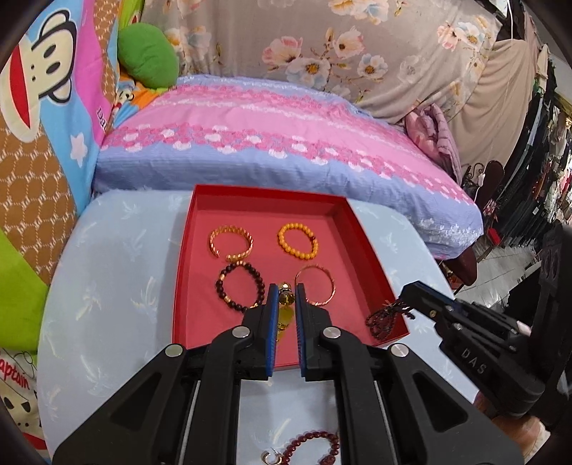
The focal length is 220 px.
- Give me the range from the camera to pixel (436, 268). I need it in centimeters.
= 36.9
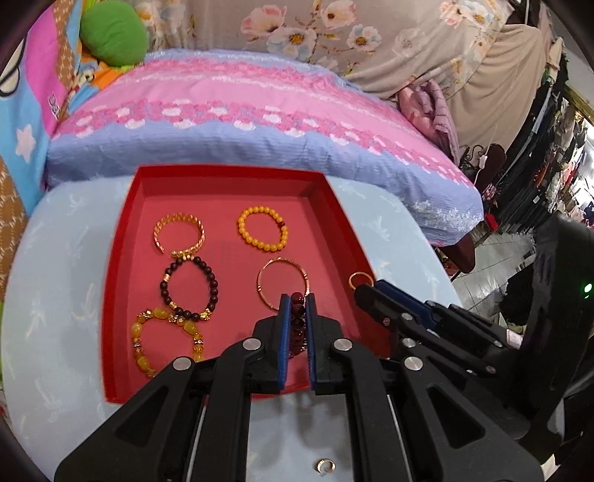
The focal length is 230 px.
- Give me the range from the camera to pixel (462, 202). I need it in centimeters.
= 59.0
